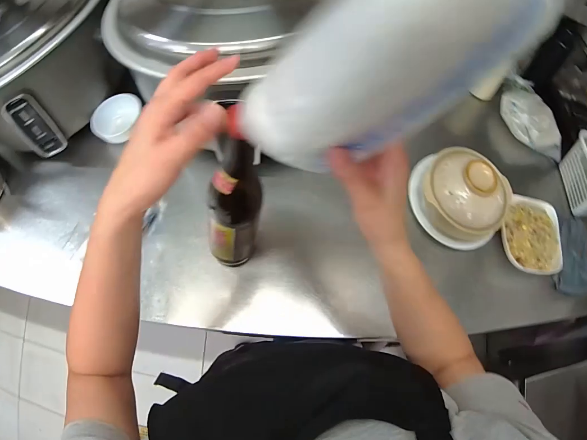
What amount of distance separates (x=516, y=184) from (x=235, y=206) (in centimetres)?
66.1

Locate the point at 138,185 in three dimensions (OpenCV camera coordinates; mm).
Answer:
(-105, -23, 218)

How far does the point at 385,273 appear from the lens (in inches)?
12.81

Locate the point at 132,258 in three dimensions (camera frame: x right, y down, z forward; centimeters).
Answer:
(-12.8, 3.2, 25.3)

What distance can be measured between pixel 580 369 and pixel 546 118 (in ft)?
1.736

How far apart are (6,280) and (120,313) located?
0.488 m

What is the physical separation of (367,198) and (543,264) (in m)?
0.462

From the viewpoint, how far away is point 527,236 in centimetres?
50.4

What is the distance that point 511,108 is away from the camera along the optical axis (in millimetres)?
632

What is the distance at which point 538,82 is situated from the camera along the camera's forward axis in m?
0.719

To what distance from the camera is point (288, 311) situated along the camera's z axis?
720 mm

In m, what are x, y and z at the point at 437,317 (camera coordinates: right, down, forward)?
(0.152, 0.105, 0.334)

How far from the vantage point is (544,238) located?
50.4 cm

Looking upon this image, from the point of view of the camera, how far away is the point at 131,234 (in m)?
0.242

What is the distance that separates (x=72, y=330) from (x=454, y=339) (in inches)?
15.47

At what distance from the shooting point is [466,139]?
769mm

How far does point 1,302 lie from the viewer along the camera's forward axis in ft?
3.885
